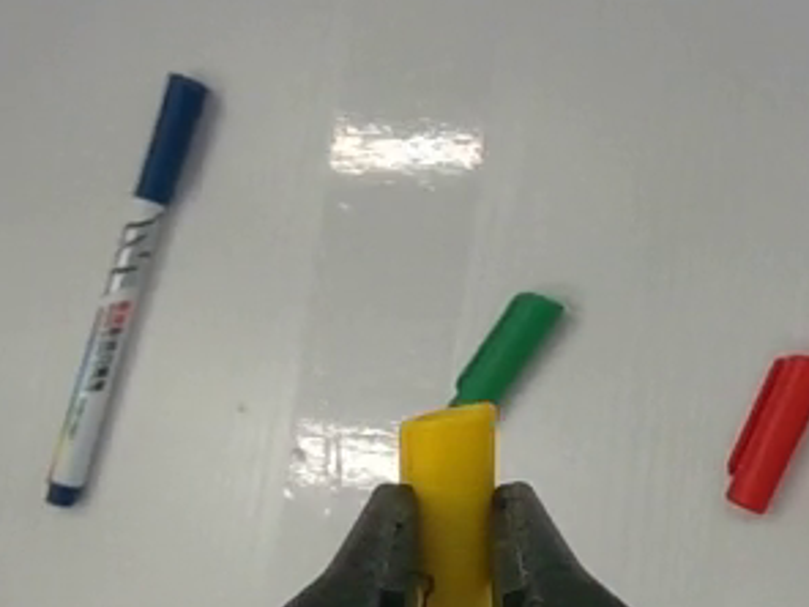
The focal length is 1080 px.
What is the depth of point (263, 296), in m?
0.326
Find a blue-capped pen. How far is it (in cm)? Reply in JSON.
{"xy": [113, 332], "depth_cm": 33.7}
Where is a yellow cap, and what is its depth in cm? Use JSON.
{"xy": [446, 463], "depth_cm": 14.0}
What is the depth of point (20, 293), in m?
0.357
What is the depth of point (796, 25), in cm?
28.1
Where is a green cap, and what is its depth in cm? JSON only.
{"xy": [506, 345], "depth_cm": 29.1}
